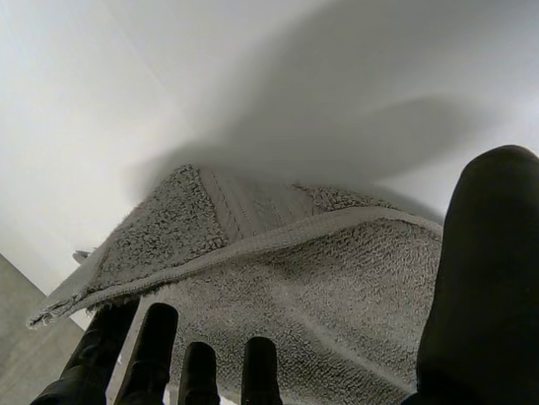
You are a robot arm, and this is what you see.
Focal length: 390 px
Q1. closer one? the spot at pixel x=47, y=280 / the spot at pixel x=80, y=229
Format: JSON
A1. {"estimate": "spot at pixel x=80, y=229"}

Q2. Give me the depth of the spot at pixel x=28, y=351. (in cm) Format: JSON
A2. {"estimate_cm": 59.4}

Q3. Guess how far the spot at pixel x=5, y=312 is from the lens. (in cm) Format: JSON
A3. {"estimate_cm": 58.0}

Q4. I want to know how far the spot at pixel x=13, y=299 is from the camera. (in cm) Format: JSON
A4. {"estimate_cm": 58.9}

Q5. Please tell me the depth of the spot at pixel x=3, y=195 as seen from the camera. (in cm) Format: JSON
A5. {"estimate_cm": 40.6}

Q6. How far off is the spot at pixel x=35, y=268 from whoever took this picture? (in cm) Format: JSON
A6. {"estimate_cm": 54.1}

